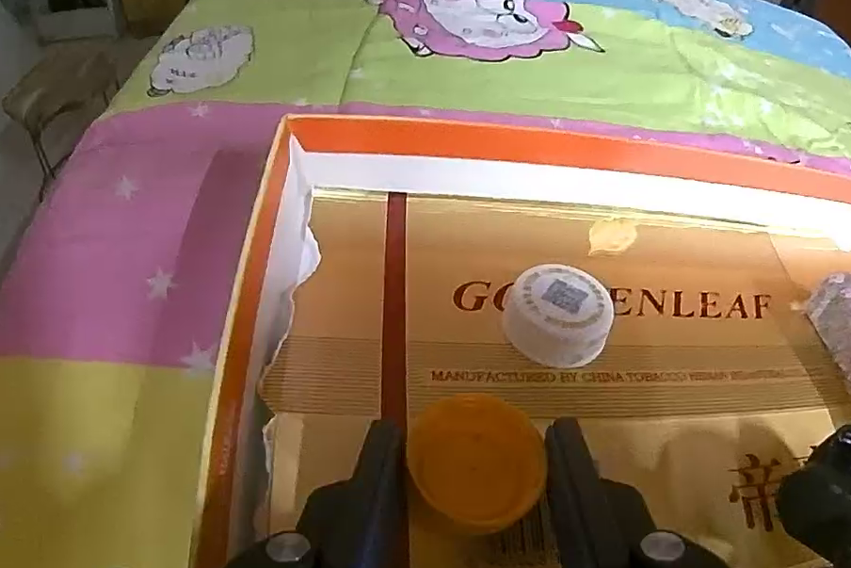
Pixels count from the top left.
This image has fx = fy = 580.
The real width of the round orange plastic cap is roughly 2.8 centimeters.
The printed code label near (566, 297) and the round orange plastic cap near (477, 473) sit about 6.2 centimeters from each other.
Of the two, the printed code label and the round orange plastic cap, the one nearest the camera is the round orange plastic cap.
